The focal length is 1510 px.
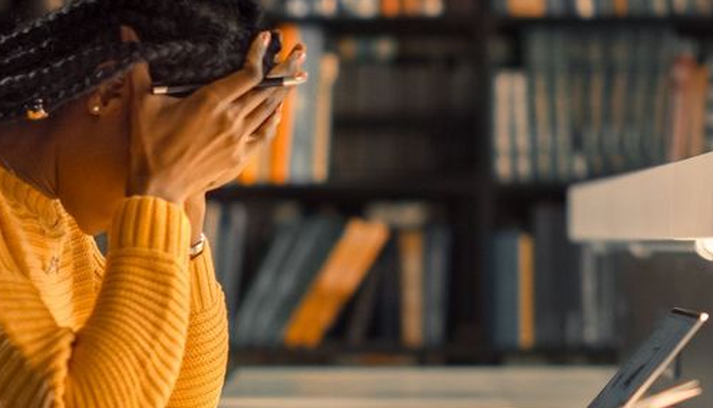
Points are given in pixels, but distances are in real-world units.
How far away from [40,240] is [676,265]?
636mm

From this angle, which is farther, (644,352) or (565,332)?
(565,332)

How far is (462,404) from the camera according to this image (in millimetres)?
1770

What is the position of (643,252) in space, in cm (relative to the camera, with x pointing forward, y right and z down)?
(173, 33, 6)

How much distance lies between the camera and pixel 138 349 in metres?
1.15

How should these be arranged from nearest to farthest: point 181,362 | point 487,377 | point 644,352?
1. point 644,352
2. point 181,362
3. point 487,377

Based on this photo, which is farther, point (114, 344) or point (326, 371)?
point (326, 371)

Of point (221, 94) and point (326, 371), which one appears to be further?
point (326, 371)

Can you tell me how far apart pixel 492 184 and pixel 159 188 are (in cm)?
175

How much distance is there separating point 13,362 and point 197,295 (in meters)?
0.47

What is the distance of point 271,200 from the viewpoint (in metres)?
3.18

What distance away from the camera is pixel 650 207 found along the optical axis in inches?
53.1

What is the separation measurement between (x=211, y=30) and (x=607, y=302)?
1823mm

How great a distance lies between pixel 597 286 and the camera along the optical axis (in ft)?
9.87

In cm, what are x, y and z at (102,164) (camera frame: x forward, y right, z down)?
(136, -23, -3)

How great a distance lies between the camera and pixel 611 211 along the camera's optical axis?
1570mm

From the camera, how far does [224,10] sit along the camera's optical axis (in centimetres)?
135

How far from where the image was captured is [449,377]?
2276mm

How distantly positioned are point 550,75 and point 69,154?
1.78 meters

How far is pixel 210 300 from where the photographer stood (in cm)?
153

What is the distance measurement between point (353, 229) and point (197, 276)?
152 centimetres

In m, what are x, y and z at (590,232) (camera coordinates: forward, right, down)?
(1.72, 0.27, 0.03)

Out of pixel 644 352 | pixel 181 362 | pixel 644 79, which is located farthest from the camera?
pixel 644 79
